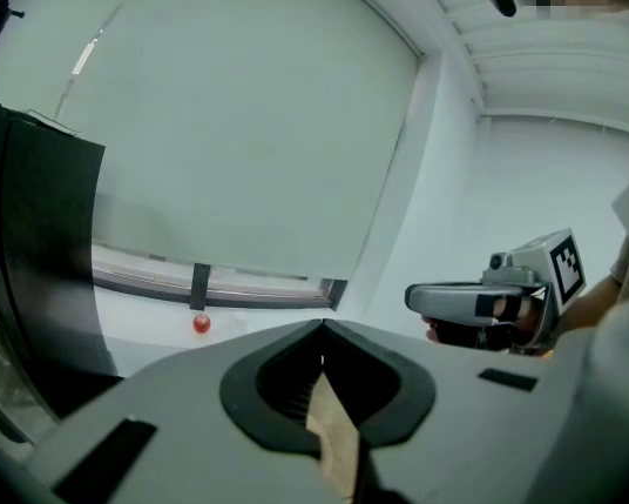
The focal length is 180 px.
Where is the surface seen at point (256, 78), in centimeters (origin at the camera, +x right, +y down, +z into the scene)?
(-24.9, -70.7, 51.5)

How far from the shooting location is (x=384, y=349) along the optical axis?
0.233 ft

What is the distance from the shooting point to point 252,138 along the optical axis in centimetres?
61.7

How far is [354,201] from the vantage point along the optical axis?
3.173 feet

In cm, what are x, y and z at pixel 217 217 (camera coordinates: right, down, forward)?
(-40.0, -13.4, 67.3)

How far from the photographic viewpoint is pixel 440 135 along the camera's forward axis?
87.6 centimetres

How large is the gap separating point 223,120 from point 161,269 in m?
0.845

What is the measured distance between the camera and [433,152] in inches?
34.82

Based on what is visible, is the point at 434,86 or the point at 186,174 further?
the point at 434,86

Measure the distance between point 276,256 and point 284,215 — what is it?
0.204 m

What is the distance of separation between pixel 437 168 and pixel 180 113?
4.657ft

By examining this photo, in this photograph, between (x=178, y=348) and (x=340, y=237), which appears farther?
(x=340, y=237)

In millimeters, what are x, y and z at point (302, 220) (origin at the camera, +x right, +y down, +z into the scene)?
(-61, -155, 856)

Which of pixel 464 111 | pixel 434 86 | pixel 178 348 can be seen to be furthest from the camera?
pixel 464 111

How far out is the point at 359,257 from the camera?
3.772 feet

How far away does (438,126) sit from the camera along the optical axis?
83.5cm

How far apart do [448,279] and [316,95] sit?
6.051 ft

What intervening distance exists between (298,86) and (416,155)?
0.768 m

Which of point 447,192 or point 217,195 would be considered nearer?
point 217,195

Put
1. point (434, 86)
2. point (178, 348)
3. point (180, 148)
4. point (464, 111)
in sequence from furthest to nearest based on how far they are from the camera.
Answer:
point (464, 111)
point (434, 86)
point (178, 348)
point (180, 148)

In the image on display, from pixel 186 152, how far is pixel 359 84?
0.936 m

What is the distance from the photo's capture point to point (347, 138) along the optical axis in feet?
2.638

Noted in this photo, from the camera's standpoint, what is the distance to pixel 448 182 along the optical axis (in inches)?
42.44
